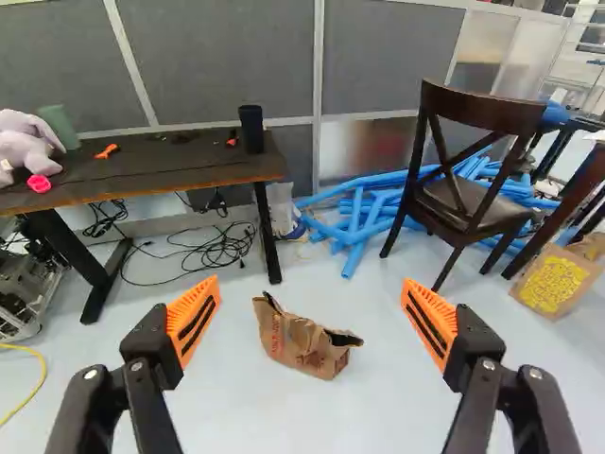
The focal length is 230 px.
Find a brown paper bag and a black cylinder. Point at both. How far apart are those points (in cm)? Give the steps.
Brown paper bag: at (307, 347), depth ≈ 78.8 cm
Black cylinder: at (250, 113), depth ≈ 81.1 cm
Offset across the image ≈ 85.5 cm
Depth offset = 81.1 - 78.8 = 2.3 cm
Straight-line distance = √(offset across the image² + depth offset²) = √(85.5² + 2.3²) = 85.5 cm
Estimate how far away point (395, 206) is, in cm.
153.1
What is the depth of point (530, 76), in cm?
146.5
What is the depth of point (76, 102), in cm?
101.5
